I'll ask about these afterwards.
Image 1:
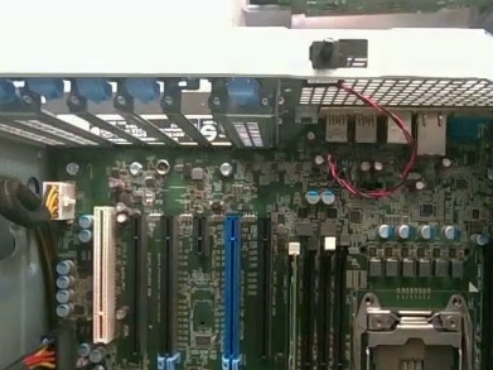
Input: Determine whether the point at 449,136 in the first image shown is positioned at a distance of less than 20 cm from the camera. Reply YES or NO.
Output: NO.
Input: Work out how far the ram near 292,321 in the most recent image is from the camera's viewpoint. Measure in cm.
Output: About 31.3 cm.
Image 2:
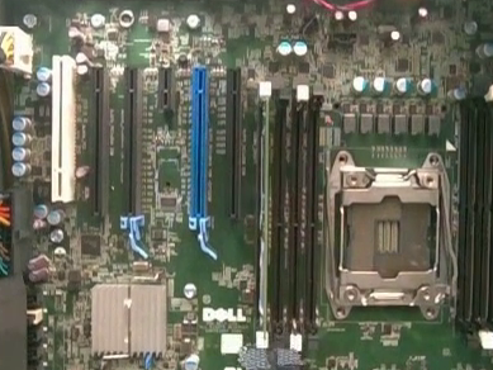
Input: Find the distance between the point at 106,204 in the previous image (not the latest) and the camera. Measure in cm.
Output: About 32.9 cm.
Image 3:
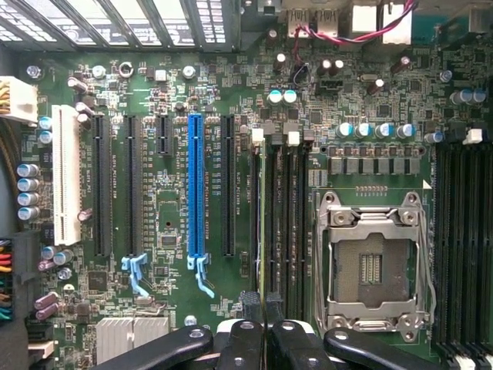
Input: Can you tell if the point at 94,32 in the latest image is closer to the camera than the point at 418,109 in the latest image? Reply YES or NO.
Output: YES.
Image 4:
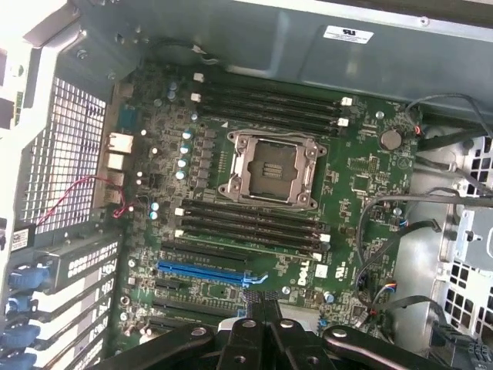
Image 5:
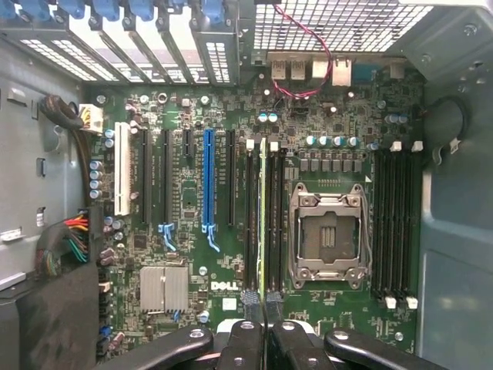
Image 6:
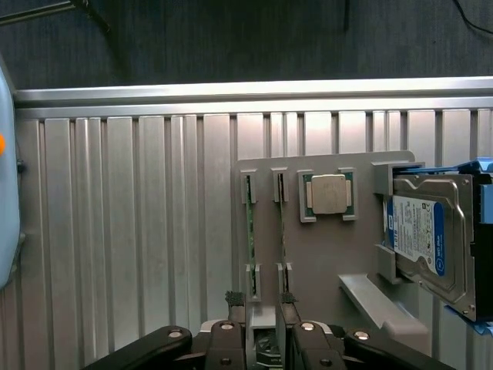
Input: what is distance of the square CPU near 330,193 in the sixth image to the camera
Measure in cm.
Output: About 33.8 cm.
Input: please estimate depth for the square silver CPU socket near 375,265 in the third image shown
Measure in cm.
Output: About 20.3 cm.
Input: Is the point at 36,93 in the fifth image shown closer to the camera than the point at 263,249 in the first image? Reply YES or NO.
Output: YES.
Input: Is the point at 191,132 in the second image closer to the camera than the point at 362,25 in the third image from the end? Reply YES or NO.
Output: NO.
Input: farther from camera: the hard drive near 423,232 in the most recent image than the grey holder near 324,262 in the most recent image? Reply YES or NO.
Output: NO.
